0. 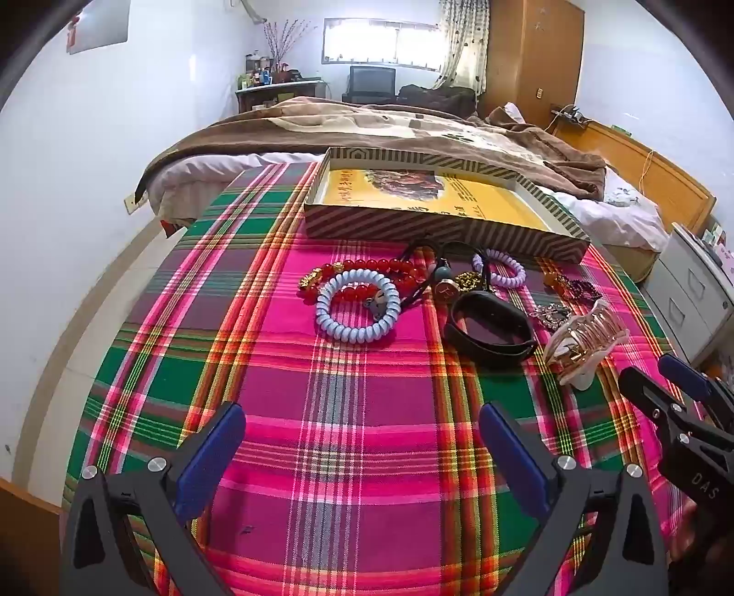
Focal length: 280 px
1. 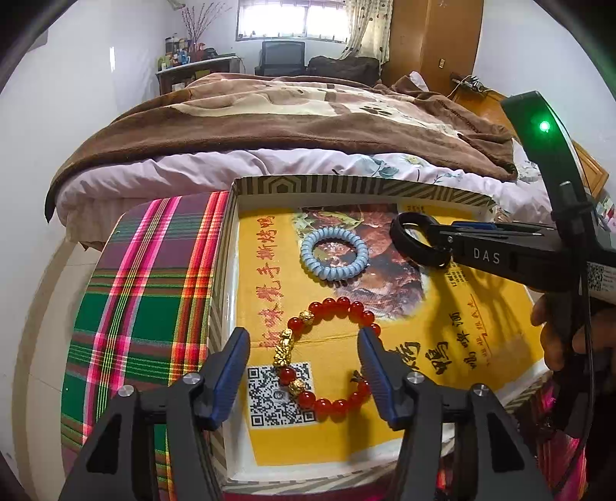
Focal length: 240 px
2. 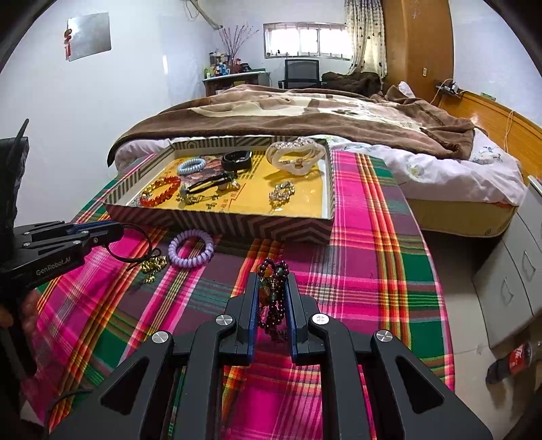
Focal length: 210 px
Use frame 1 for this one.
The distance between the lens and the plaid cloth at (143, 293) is 158mm.
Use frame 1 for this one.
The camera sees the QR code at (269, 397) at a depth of 122mm.
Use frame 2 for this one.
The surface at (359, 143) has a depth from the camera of 536mm.
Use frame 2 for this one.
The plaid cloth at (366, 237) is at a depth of 213mm.
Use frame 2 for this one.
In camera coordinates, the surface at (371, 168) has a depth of 333mm.
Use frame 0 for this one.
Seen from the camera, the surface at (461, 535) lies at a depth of 101mm.
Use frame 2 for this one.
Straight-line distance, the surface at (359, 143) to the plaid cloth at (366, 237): 442mm.
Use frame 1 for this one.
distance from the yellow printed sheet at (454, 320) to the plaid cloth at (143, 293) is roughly 251mm
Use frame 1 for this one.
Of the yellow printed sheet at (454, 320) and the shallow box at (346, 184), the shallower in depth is the yellow printed sheet.
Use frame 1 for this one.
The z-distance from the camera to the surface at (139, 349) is 130mm.
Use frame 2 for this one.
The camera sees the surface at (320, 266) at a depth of 189mm.
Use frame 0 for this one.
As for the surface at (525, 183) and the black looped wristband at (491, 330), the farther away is the surface at (525, 183).
